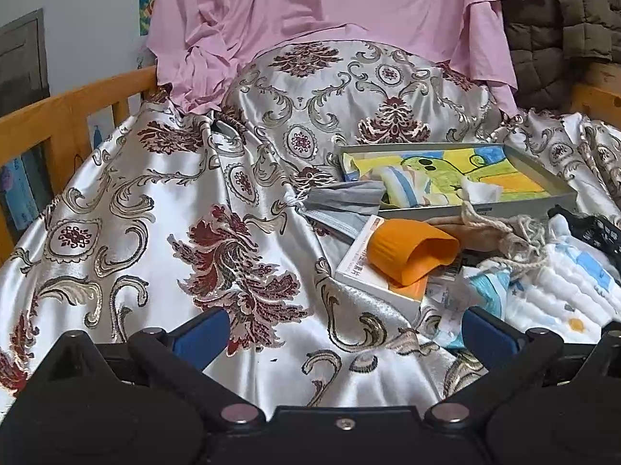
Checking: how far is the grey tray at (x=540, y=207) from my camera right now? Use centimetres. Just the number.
47.4
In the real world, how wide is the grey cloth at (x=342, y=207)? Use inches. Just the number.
2.9
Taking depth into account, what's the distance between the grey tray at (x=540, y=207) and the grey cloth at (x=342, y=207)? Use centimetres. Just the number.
29.4
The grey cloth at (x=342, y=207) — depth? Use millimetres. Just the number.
420
